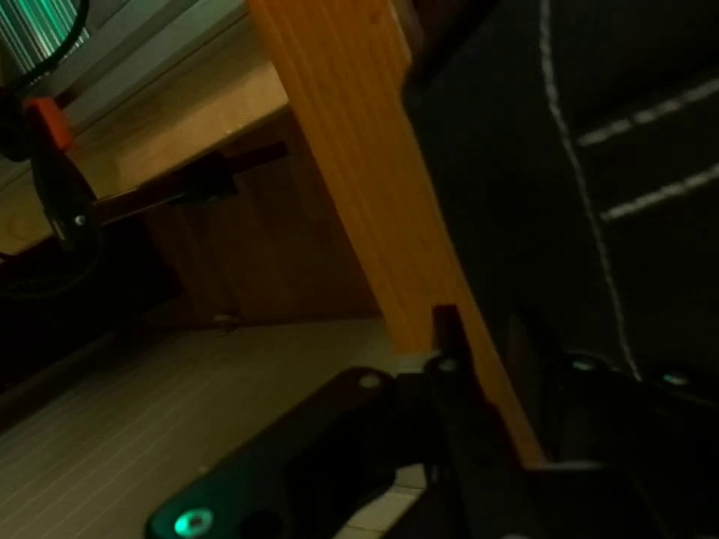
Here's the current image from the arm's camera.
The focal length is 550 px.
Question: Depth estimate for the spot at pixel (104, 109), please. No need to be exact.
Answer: About 0.39 m

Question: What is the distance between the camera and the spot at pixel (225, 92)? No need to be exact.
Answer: About 0.36 m

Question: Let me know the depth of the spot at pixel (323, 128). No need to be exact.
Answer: About 0.24 m

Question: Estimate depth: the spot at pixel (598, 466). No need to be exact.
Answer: About 0.09 m

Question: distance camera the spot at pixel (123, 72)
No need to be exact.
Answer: About 0.36 m

